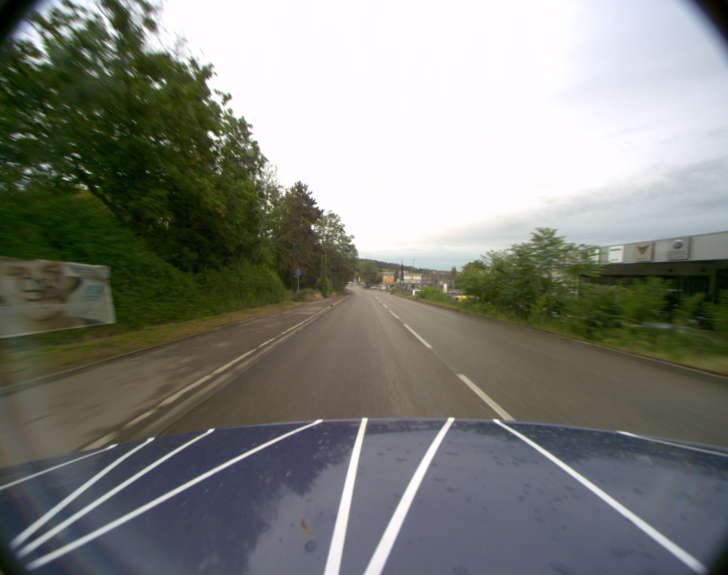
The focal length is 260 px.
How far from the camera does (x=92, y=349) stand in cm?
577

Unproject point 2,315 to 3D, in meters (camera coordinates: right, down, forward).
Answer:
(-6.52, 0.45, 4.59)

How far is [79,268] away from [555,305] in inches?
531

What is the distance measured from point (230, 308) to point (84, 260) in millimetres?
6595

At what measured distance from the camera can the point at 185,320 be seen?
9.24 meters

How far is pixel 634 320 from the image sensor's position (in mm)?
6344

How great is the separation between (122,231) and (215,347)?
5302mm

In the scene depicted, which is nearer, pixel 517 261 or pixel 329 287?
pixel 517 261

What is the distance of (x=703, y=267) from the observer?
20510 mm

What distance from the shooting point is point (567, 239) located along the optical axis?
8.91 meters

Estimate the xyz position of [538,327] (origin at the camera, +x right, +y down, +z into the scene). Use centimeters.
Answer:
(577, 125, 852)

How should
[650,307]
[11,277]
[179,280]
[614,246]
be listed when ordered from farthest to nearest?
[614,246], [179,280], [650,307], [11,277]

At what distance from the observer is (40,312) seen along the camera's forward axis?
511 cm

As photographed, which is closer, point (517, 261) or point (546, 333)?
point (546, 333)

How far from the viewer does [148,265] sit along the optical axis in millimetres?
8190

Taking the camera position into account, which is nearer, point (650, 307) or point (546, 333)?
point (650, 307)

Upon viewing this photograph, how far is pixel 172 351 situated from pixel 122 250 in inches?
125

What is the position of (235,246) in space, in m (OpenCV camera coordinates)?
(-5.75, -1.91, 11.28)

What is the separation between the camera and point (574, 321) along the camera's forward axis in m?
7.08

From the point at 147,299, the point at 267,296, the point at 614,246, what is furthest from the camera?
the point at 614,246

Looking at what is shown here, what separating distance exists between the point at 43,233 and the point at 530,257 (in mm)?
14098

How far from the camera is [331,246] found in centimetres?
4701

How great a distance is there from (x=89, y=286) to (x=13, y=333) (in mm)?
1633
